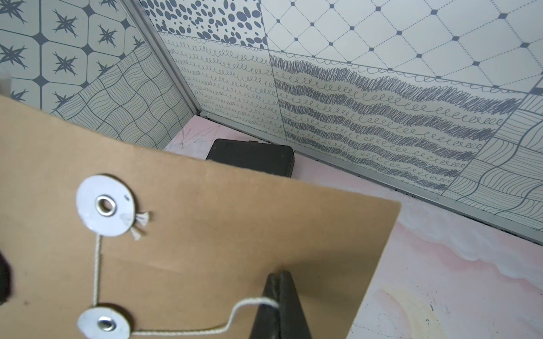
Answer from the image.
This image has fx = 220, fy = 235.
Input: How far off is the point at 312,85 from whoever took this picture?
Output: 0.459 metres
Input: Could you estimate how much farther the point at 366,168 is from the camera than the point at 28,239?
Output: 0.471 metres
Input: Quick one: depth of the point at 161,200?
Output: 0.085 metres
Input: How distant is the point at 28,239 from the point at 161,200?
Output: 0.067 metres
Input: Not the pixel distance, the real one: how far is the point at 368,239 from the point at 175,255?
Output: 0.078 metres
Input: Less than 0.07 metres between the lens and the point at 43,282? Reply YES or NO.
Output: NO
Input: Let me know the depth of the point at 175,255.
Output: 0.092 metres
